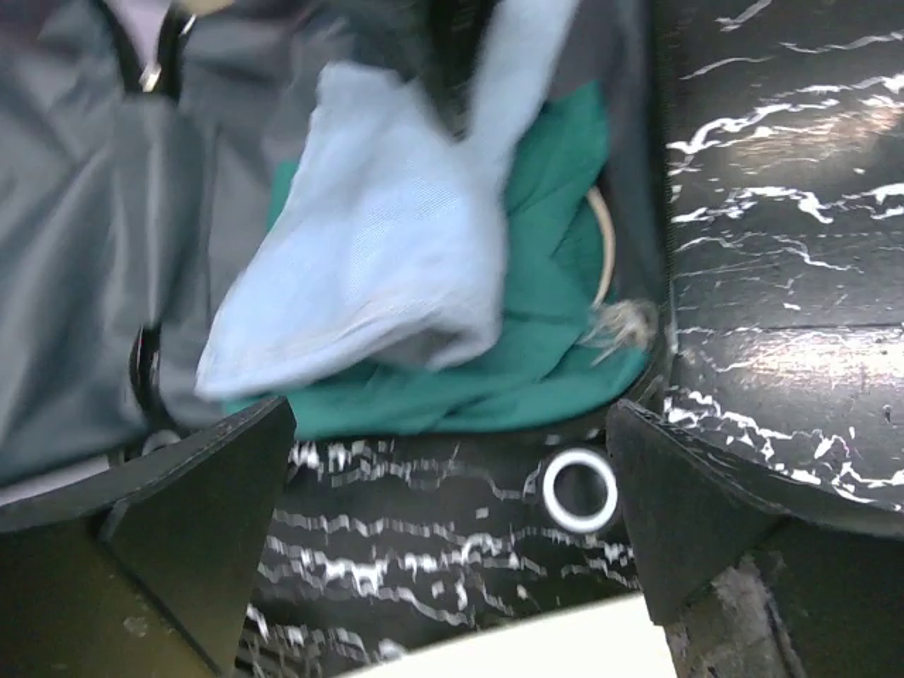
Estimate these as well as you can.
Prompt: What's the horizontal direction, as seen in this image, that the green garment at (534, 380) should be moved to line up with the gripper?
Response: left

Prompt: For a robot that picked up the towel at (328, 297), which way would it carry it to reach the green garment at (534, 380), left or right in the frame?
Response: right

